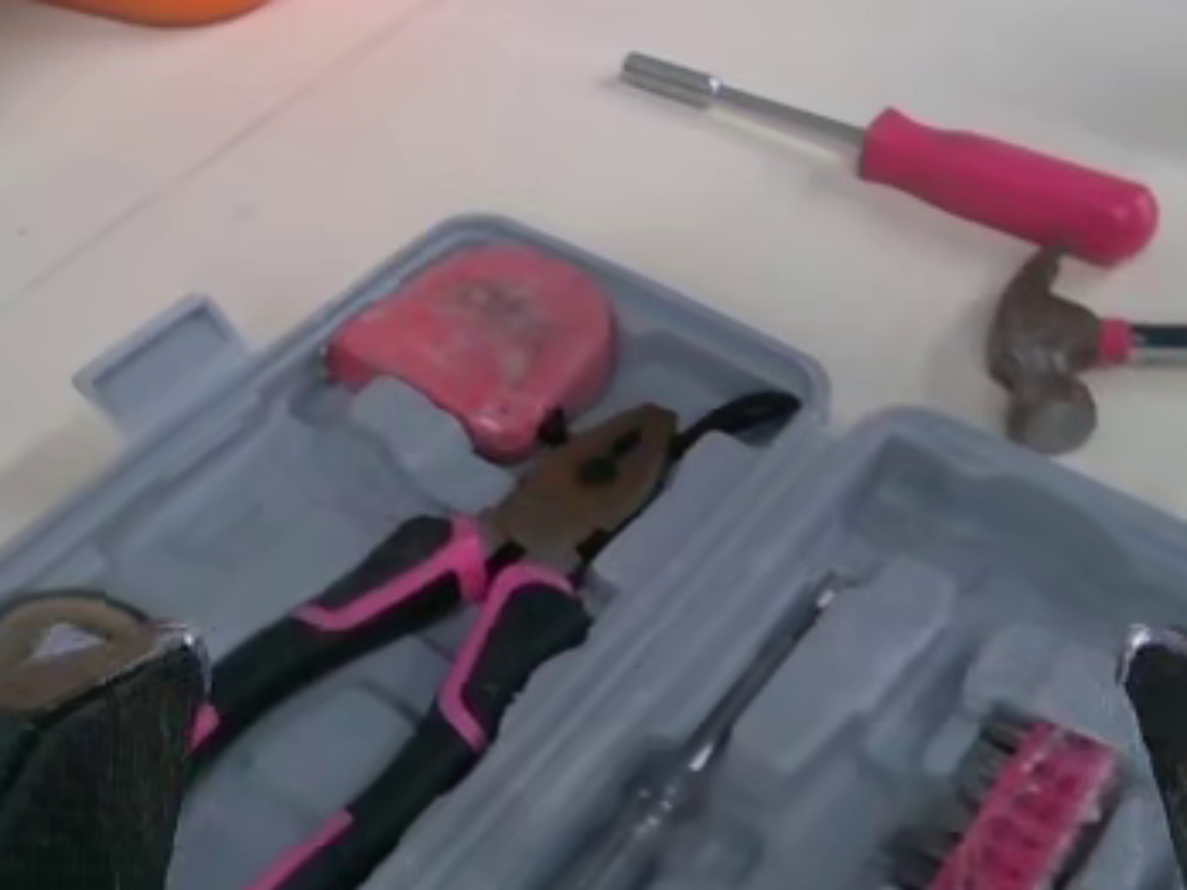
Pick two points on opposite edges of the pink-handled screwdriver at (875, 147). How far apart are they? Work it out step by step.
True size ~ 17.3 cm
Edges: (621, 68), (1152, 233)
Size in pixels = sqrt((1152 - 621)**2 + (233 - 68)**2) = 556 px
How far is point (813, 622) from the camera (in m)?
0.279
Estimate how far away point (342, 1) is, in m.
0.477
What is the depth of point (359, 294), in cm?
34.1
